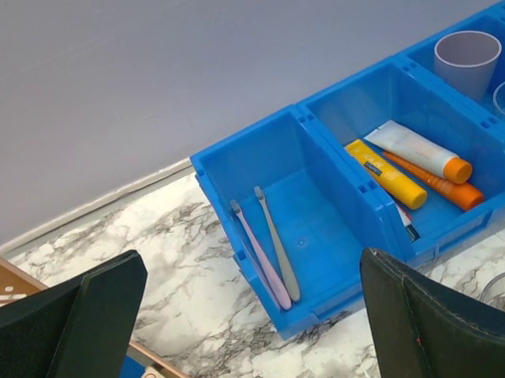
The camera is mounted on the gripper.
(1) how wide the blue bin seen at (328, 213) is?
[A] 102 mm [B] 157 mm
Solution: [B] 157 mm
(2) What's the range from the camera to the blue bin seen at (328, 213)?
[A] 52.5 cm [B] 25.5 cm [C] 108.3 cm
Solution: [A] 52.5 cm
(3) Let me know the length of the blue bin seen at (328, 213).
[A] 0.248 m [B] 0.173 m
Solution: [A] 0.248 m
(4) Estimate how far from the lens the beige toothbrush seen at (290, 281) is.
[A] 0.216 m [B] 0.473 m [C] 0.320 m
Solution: [B] 0.473 m
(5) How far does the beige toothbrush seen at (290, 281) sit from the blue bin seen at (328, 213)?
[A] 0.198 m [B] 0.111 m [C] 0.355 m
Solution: [B] 0.111 m
